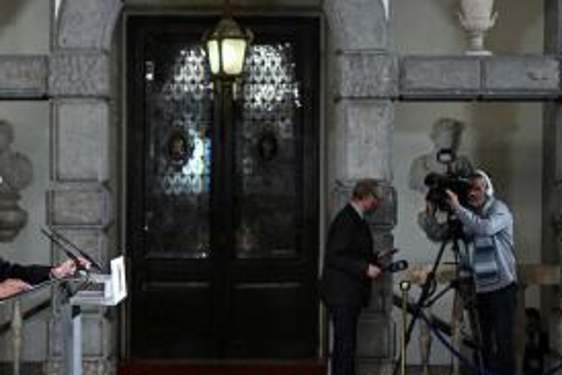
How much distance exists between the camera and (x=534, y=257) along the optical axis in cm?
1442

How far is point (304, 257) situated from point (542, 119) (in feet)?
7.84

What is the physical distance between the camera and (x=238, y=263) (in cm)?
1451

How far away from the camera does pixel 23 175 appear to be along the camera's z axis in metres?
14.3

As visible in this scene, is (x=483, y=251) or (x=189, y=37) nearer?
(x=483, y=251)

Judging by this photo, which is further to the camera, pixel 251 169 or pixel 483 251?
pixel 251 169

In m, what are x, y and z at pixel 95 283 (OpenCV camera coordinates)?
(-0.74, 0.38, 6.57)

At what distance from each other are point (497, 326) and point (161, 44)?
4647mm

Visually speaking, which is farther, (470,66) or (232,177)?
(232,177)

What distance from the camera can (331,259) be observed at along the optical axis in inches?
448

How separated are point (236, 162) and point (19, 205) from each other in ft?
6.31

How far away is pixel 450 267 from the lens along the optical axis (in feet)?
40.0

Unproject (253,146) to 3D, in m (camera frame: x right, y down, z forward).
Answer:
(-0.24, -0.36, 14.50)

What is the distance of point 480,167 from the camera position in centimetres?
1436

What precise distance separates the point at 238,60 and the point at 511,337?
2723mm

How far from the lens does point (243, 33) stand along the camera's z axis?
1167cm

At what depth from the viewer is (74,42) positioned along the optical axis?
11705mm

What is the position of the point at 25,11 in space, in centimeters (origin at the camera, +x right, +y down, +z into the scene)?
(-221, -153, 1438)

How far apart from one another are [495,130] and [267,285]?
7.91 feet

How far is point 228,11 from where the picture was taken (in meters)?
13.0

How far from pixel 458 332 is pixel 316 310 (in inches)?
112
